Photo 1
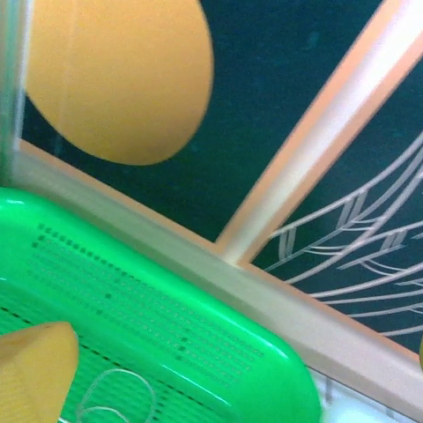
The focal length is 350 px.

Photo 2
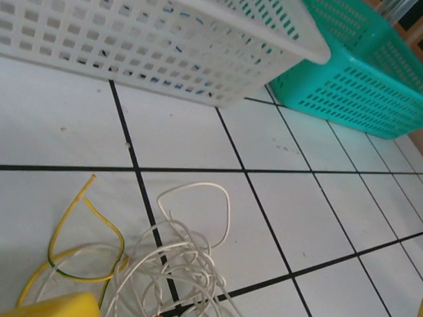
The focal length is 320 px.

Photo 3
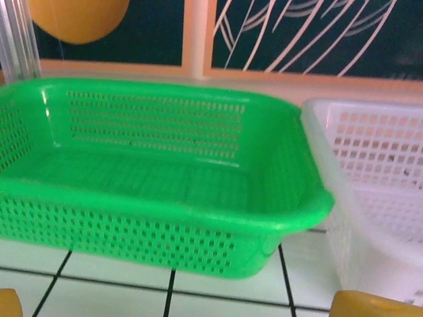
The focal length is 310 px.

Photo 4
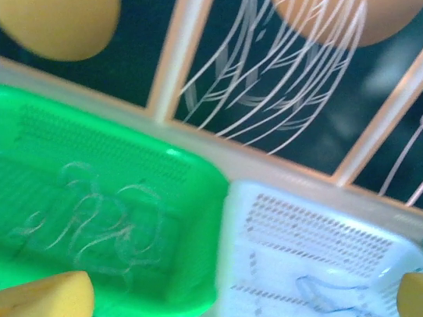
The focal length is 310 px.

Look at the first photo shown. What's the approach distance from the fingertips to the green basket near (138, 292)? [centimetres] Approx. 19.3 cm.
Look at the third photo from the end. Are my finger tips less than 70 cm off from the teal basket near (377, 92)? Yes.
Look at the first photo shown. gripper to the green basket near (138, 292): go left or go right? Looks like left.
